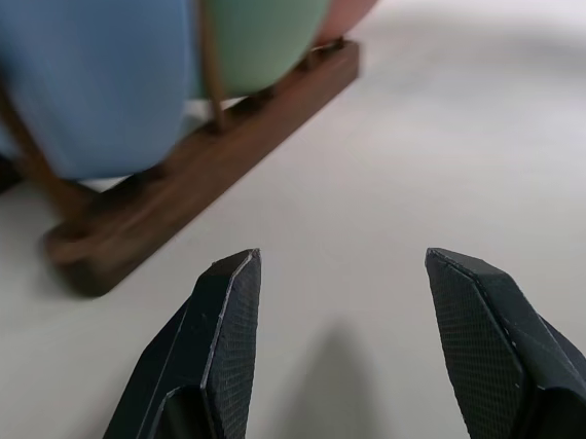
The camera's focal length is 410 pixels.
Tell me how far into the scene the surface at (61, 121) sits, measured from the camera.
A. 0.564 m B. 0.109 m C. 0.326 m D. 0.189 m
B. 0.109 m
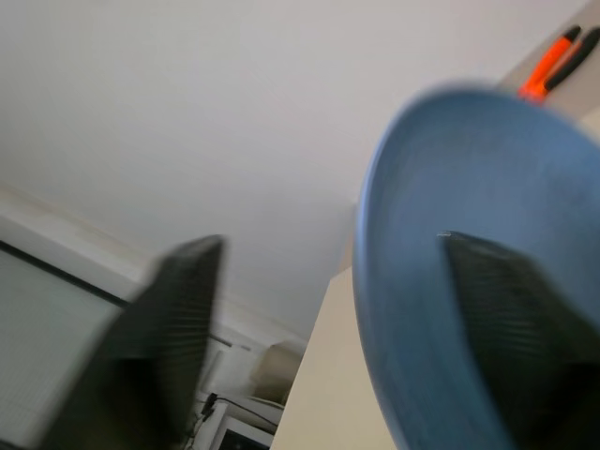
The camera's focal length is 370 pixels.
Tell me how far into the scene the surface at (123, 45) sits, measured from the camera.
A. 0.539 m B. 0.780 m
B. 0.780 m
